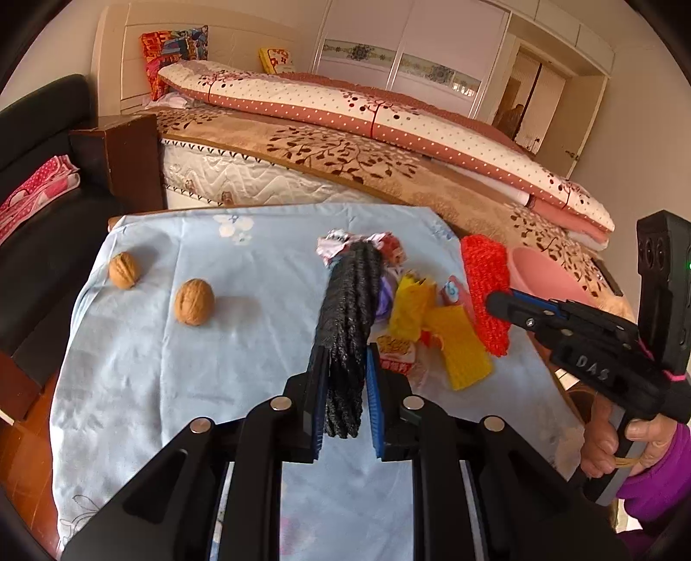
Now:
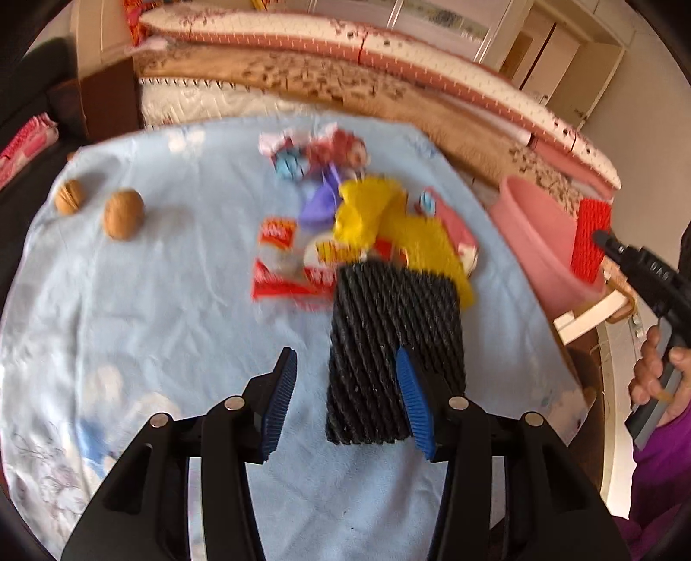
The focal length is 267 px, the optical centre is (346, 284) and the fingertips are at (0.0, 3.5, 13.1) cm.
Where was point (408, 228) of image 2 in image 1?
[441, 319]
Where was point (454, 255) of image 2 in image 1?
[476, 336]
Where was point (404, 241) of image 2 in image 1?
[439, 330]
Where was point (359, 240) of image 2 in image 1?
[410, 335]
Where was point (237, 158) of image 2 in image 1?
[287, 250]
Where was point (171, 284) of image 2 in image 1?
[253, 370]
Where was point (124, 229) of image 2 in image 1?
[199, 317]
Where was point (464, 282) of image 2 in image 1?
[484, 356]
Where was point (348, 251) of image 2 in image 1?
[400, 343]
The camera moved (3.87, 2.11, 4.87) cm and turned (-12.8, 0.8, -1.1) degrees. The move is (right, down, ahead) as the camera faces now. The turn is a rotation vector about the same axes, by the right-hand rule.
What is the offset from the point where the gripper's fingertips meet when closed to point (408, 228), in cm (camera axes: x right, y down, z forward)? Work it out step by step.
Match in image 1: (441, 319)
Lens distortion: too large to triangulate
Depth ≈ 18.7 cm
Right of the camera ≈ 4.5 cm
Down from the camera ≈ -4.1 cm
From the fingertips = (right, down, depth) − fingertips = (4.5, -4.1, 18.7) − (0.0, 3.5, 13.1) = (4.5, -7.6, 5.6) cm
Would the fingertips close on that exact spot? no
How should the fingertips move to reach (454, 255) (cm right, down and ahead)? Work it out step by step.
Match in image 1: (476, 336)
Lens distortion: too large to triangulate
Depth ≈ 20.1 cm
Right of the camera ≈ 8.6 cm
Down from the camera ≈ -2.4 cm
From the fingertips = (right, down, depth) − fingertips = (8.6, -2.4, 20.1) − (0.0, 3.5, 13.1) = (8.6, -5.9, 7.0) cm
Would the fingertips close on that exact spot? no
